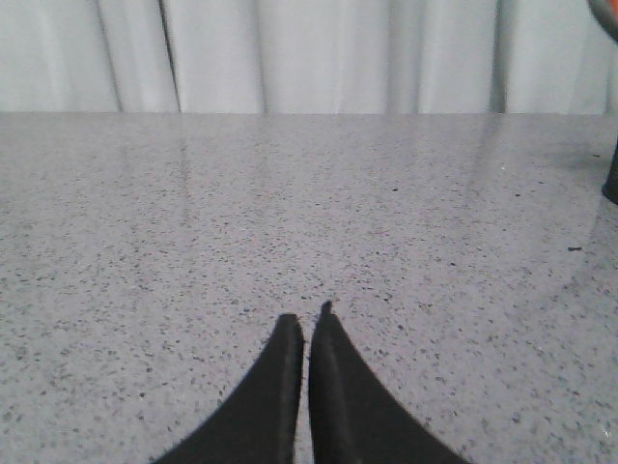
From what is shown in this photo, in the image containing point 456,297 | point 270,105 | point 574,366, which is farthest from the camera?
point 270,105

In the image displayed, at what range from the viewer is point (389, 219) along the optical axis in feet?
1.142

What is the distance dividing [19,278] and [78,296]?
1.71 inches

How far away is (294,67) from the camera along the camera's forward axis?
599 mm

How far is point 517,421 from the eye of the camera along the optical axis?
0.191 meters

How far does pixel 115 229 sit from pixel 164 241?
0.131 ft

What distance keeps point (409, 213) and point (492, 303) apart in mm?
111

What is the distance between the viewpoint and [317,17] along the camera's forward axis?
1.855ft

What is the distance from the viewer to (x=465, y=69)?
0.594 m

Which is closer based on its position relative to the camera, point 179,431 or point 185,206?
point 179,431

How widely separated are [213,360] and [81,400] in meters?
0.055

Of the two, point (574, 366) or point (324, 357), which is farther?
point (574, 366)

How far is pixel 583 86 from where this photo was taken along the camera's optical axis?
0.607 m

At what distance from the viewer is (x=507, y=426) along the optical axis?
0.621 ft

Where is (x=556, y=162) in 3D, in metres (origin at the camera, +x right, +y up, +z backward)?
(0.238, 0.048, -0.463)

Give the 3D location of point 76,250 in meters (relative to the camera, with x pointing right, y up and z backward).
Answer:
(-0.147, -0.024, -0.302)

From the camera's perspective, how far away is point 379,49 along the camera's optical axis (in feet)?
1.900

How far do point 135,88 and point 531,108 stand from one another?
502 millimetres

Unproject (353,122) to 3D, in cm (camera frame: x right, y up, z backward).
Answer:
(5.4, 10.9, -57.5)

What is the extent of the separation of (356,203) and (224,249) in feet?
0.385

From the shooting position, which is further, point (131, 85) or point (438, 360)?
point (131, 85)

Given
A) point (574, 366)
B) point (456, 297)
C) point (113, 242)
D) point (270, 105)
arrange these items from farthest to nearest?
point (270, 105), point (113, 242), point (456, 297), point (574, 366)

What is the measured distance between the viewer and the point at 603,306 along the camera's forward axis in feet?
0.853
